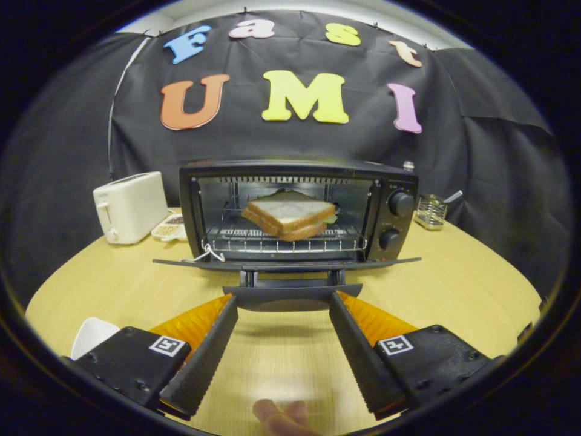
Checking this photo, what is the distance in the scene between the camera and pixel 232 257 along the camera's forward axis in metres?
0.306

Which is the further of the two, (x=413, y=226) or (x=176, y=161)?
(x=176, y=161)

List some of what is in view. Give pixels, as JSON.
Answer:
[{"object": "table", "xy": [455, 290]}, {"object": "toaster oven", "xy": [298, 209]}]

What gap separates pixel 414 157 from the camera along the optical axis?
0.754 metres

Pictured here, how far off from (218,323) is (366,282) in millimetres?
272

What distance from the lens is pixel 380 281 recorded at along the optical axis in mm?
301

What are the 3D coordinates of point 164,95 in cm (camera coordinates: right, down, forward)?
(-55.8, -64.8, 58.1)

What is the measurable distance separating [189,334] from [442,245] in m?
0.580

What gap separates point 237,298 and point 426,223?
0.594m

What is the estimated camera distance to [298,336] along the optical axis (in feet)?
0.642

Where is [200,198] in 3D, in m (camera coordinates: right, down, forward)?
(-0.125, -0.031, 0.255)

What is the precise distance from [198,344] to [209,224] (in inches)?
9.93

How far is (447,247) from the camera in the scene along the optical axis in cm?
40.4

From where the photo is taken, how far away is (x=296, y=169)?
236 millimetres

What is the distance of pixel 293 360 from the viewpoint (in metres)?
0.160

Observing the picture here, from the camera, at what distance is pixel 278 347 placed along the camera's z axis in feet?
0.588

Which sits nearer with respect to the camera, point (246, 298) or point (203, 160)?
point (246, 298)

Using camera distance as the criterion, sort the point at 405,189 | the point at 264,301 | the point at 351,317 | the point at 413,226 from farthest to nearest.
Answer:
the point at 413,226, the point at 405,189, the point at 264,301, the point at 351,317
